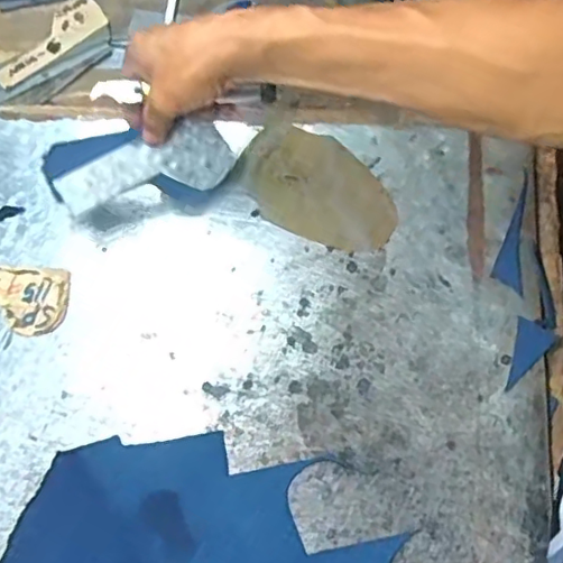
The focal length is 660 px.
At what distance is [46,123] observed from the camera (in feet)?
1.96

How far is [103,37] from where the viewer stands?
0.66 m

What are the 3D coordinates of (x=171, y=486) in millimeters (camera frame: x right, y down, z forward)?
(-80, 148, 477)

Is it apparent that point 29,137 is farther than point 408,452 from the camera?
Yes

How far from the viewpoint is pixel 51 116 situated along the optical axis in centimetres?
60.4

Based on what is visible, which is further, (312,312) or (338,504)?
(312,312)

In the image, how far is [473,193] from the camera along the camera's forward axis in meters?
0.54

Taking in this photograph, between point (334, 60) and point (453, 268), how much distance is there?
20.1 centimetres

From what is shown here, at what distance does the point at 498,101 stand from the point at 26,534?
419 millimetres

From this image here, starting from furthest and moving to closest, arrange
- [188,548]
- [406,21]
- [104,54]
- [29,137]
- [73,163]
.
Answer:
[104,54]
[29,137]
[73,163]
[188,548]
[406,21]

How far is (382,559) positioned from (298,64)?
1.116 ft

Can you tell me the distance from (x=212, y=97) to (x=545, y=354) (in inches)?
12.17

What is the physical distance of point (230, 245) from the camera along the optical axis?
0.55m

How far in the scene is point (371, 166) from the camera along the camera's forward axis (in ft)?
1.83

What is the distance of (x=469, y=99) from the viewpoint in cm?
38.5

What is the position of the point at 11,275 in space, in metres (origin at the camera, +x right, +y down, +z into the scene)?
(-0.222, -0.005, 0.547)

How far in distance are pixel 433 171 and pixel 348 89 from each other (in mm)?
158

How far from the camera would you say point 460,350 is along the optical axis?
0.50 m

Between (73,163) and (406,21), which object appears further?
(73,163)

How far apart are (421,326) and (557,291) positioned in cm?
11.3

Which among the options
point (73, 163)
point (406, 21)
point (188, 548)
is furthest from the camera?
point (73, 163)

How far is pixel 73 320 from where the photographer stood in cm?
53.2

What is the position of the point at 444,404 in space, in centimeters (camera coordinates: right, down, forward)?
(12.2, 9.2, 48.6)
